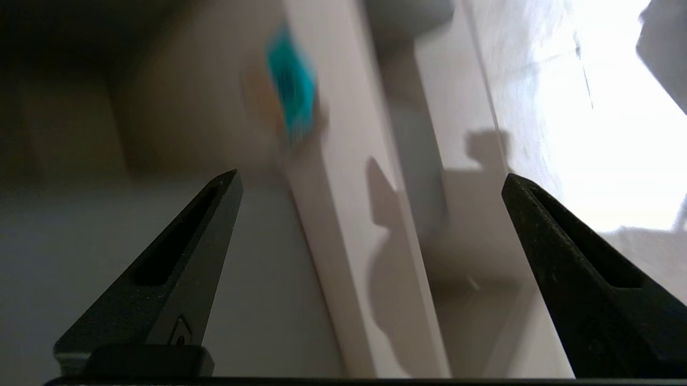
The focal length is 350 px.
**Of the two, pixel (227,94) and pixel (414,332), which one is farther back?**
pixel (227,94)

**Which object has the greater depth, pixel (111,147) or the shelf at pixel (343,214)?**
pixel (111,147)

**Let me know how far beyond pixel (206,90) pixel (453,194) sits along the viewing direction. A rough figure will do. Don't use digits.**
twenty-six centimetres

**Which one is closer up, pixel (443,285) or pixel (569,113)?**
pixel (569,113)

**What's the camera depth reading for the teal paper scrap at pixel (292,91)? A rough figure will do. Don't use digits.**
thirty-four centimetres

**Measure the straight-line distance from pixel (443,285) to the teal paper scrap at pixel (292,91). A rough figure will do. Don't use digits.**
fifty-two centimetres

